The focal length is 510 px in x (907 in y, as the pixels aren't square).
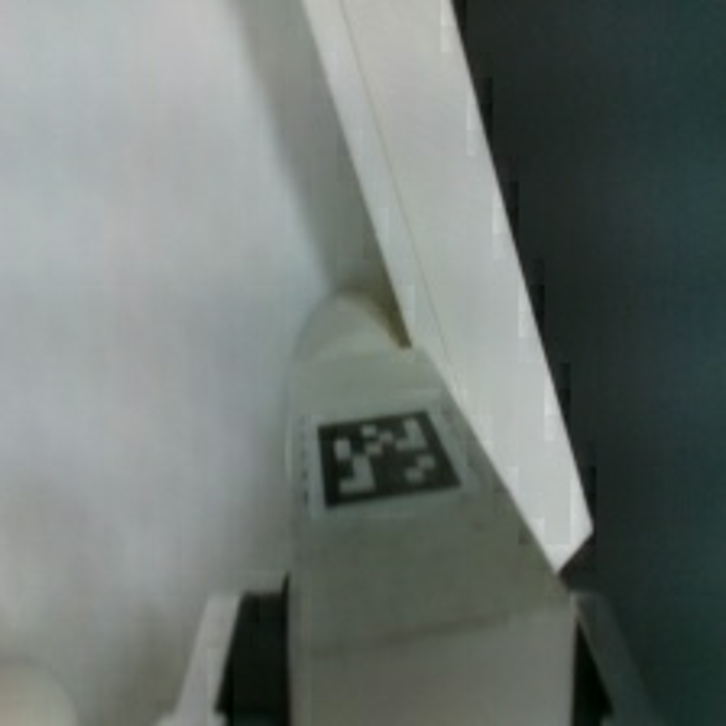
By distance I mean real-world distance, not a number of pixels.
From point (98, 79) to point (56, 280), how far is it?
3.2 centimetres

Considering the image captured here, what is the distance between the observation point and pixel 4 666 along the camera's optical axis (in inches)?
5.88

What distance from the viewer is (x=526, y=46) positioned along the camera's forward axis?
0.464 feet

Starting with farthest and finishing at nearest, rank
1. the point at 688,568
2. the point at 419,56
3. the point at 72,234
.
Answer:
1. the point at 688,568
2. the point at 72,234
3. the point at 419,56

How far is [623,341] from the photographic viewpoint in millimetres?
158

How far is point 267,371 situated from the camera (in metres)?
0.145

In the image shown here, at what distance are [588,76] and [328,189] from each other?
0.246ft

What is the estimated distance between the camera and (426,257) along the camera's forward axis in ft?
0.391

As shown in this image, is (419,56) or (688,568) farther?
(688,568)

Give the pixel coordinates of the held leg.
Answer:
(387, 458)

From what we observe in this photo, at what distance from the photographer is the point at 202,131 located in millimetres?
134

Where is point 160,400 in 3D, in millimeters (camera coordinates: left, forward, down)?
(58, 143, 7)

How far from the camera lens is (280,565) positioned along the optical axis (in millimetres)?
154

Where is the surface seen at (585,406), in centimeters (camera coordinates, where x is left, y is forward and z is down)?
(-6.7, 16.0, 0.9)

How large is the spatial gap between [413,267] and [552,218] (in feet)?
0.177

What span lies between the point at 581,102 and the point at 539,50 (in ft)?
0.050

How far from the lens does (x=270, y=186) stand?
0.138 m

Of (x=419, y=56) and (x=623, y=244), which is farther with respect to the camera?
(x=623, y=244)
